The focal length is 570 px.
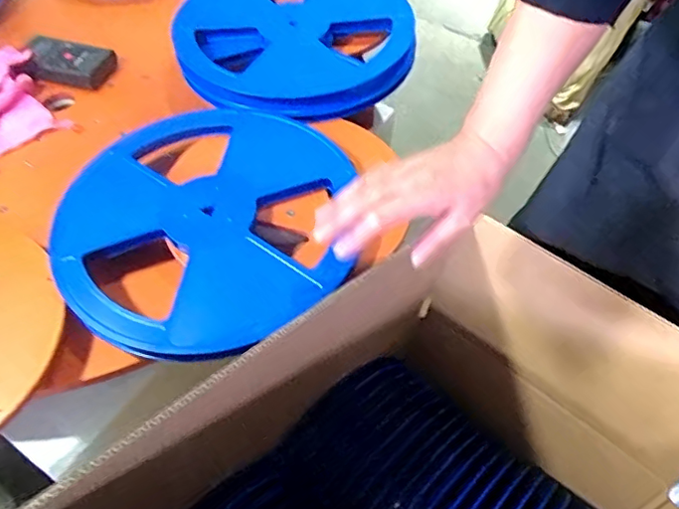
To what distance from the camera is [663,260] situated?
0.577 m

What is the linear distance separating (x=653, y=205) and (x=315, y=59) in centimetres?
42.8

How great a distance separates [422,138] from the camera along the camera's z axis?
164.7 cm

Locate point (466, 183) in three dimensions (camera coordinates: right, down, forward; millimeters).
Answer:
(102, -57, 460)

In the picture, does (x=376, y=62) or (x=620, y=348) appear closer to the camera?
(x=620, y=348)

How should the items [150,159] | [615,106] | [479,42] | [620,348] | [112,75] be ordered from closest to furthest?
[615,106]
[620,348]
[150,159]
[112,75]
[479,42]

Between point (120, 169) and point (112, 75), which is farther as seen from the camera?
point (112, 75)

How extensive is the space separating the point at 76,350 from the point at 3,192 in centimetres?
26.3

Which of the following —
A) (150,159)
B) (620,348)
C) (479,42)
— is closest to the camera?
(620,348)

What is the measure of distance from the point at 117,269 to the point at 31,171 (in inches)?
9.23

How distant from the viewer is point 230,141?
2.158ft

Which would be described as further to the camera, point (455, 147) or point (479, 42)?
point (479, 42)

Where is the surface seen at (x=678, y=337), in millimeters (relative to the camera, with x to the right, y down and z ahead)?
(335, 82, 573)

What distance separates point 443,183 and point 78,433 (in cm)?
45.4

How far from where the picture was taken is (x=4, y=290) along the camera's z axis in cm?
56.6

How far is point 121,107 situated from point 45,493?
57.3 cm

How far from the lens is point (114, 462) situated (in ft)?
1.292

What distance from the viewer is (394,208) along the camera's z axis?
1.489 feet

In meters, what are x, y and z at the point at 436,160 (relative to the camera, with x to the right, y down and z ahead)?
(0.079, -0.077, 0.465)

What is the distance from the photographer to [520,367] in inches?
28.12

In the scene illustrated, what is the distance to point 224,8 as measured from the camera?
812mm

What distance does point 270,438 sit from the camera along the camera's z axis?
619mm

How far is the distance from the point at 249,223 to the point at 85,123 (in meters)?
0.327
